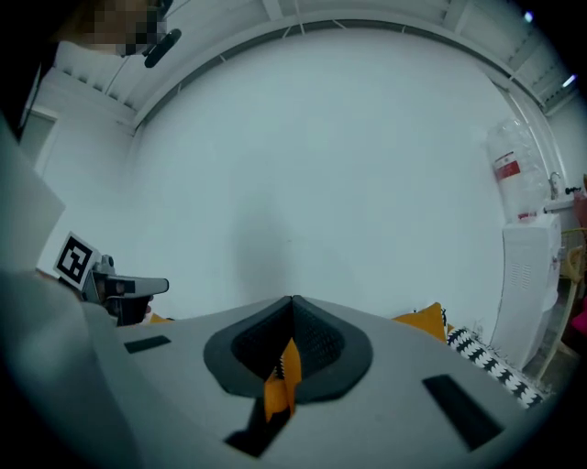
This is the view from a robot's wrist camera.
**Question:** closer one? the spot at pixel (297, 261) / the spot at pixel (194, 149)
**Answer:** The spot at pixel (297, 261)

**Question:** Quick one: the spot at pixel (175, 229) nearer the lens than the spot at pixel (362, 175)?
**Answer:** No

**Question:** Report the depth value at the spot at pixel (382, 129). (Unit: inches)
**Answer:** 16.4 in

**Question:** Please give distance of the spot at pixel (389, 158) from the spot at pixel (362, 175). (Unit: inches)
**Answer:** 5.1 in

